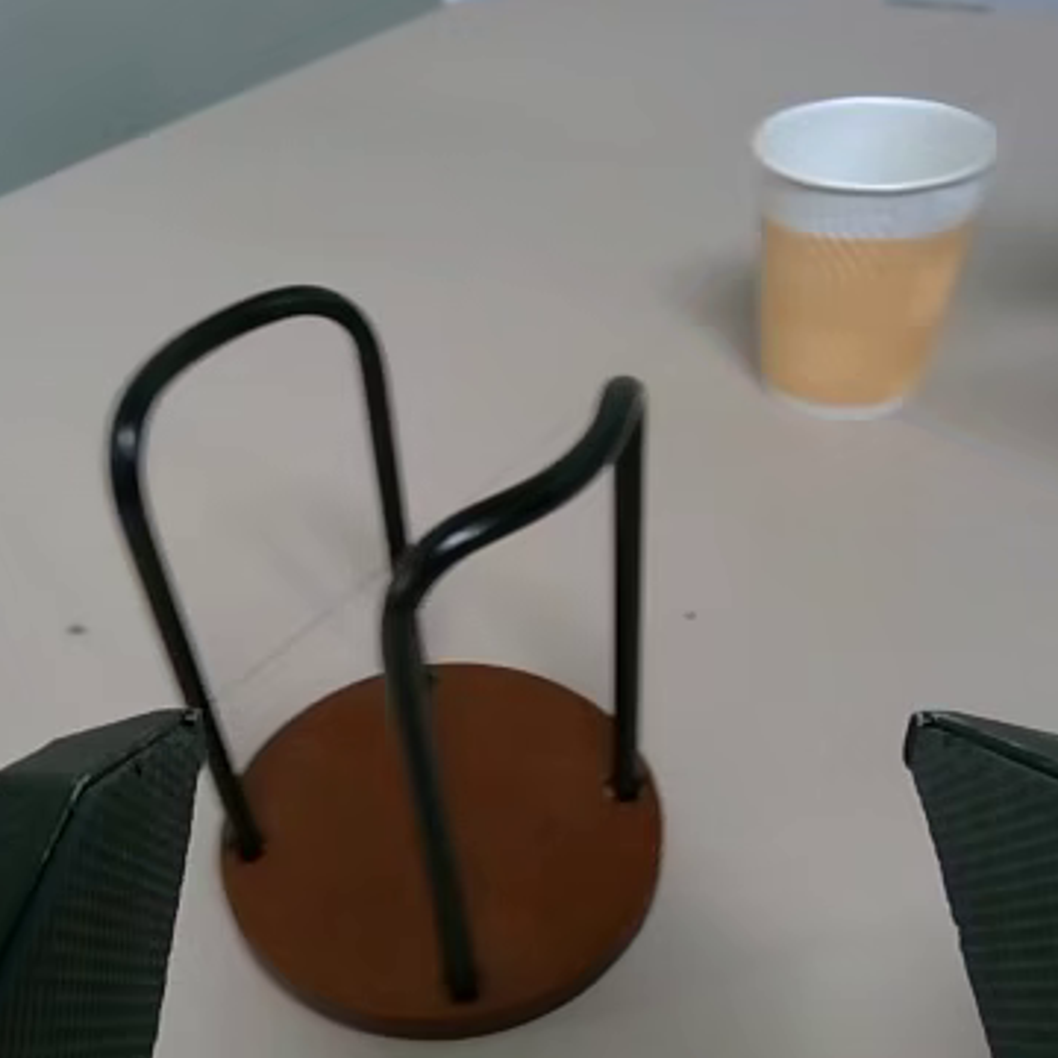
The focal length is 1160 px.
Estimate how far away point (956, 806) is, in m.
0.097
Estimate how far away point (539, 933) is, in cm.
25.0
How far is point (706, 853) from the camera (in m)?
0.268
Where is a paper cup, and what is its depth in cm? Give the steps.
Location: (839, 315)
Endpoints: (875, 98), (875, 415)
Size in the image = 415 - 98 = 317 px
Physical size: about 10.3 cm
Distance = focal length * physical size / size in the image = 1160 * 10.3 / 317 = 37.7 cm
